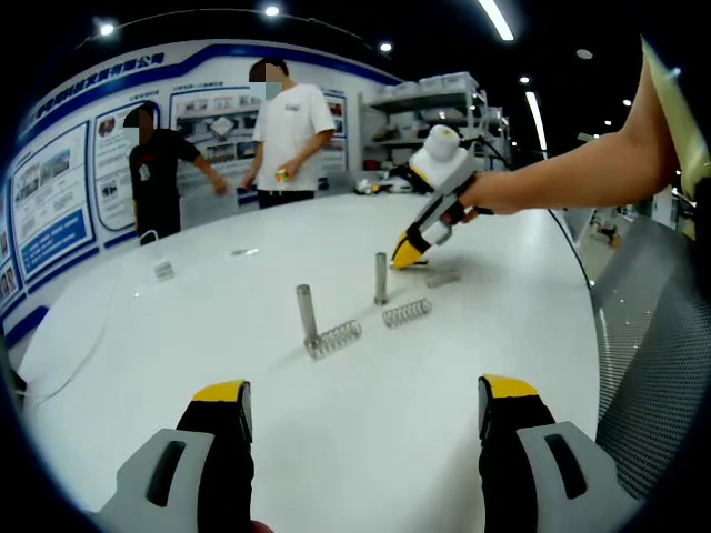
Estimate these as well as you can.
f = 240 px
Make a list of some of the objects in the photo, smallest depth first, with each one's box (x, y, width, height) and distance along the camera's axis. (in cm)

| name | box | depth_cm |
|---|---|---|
| metal cylindrical rod | [297, 284, 22, 61] | 18.1 |
| metal spring | [304, 321, 58, 38] | 21.3 |
| metal spring | [382, 299, 50, 30] | 24.1 |
| metal cylindrical rod | [374, 252, 14, 53] | 26.0 |
| gray metal shelf | [367, 90, 104, 24] | 181.3 |
| small white box | [419, 76, 25, 16] | 181.6 |
| small white box | [393, 82, 26, 16] | 211.8 |
| small white box | [377, 86, 18, 13] | 232.5 |
| small white box | [399, 123, 19, 17] | 248.5 |

